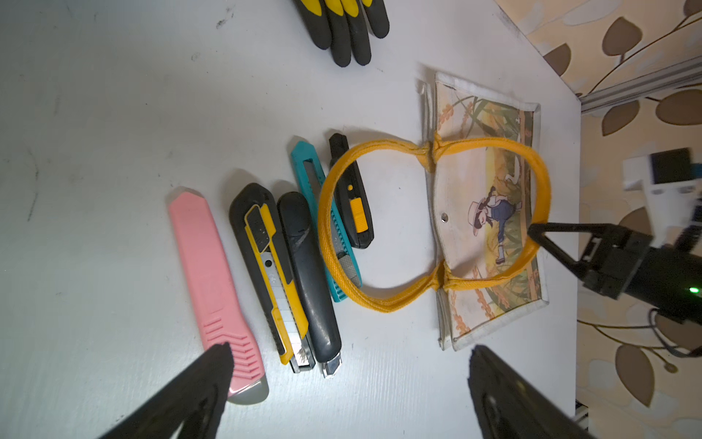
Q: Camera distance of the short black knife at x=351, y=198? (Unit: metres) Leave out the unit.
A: 0.240
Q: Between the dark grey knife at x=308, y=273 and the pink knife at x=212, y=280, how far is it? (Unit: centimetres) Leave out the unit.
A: 7.1
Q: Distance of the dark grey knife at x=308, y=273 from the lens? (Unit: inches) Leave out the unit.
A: 8.3
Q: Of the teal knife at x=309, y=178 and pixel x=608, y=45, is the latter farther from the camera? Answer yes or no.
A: Yes.
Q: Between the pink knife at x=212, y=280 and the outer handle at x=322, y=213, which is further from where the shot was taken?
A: outer handle
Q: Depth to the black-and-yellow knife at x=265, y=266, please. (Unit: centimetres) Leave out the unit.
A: 19.2
